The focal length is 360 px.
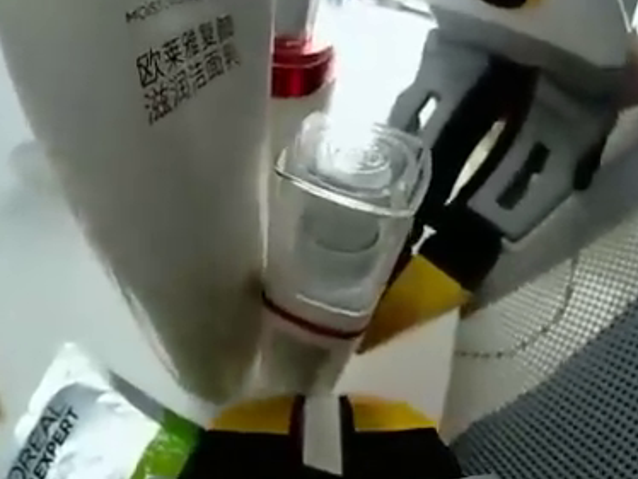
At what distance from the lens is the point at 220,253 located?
71mm

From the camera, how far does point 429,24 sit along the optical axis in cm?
71.9

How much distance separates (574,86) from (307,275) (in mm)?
107

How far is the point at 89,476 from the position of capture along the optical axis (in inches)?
4.04

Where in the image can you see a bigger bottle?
[301, 62]

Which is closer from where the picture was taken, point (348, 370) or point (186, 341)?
point (186, 341)

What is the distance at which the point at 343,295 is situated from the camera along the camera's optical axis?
0.251 ft

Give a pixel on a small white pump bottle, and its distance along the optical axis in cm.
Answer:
[333, 248], 6.8 cm

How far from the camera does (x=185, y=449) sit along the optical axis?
0.398ft

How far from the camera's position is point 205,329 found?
0.270 ft

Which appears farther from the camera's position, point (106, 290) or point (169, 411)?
point (106, 290)

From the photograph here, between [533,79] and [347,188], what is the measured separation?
9.6cm

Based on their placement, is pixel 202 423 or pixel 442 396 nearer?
pixel 202 423

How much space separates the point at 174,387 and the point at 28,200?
18.4 cm

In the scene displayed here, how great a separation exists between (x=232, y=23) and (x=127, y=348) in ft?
0.505

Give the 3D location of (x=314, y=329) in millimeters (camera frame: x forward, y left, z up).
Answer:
(86, 1, -22)

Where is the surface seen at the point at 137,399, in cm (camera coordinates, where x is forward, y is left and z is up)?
(13.2, 7.8, -7.0)

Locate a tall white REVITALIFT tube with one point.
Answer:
(154, 79)

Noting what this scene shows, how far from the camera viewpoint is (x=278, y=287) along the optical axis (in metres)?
0.082

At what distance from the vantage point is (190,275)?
0.066 metres
